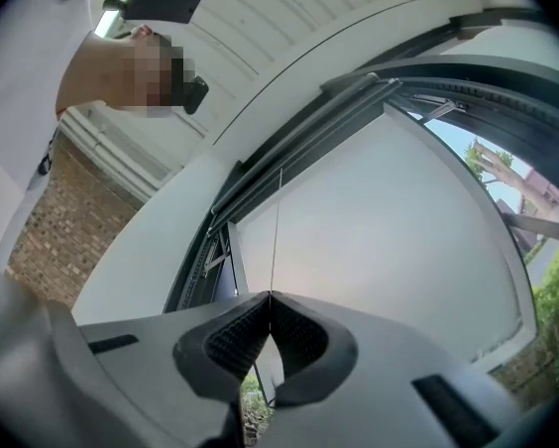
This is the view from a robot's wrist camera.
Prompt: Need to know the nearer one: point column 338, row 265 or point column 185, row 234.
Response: point column 338, row 265

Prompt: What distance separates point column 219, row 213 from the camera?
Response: 64.9 cm

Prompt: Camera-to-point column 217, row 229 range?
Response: 60.1 cm

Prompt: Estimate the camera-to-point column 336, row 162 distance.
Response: 46.9 cm

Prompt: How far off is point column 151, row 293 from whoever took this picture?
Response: 35.5 cm

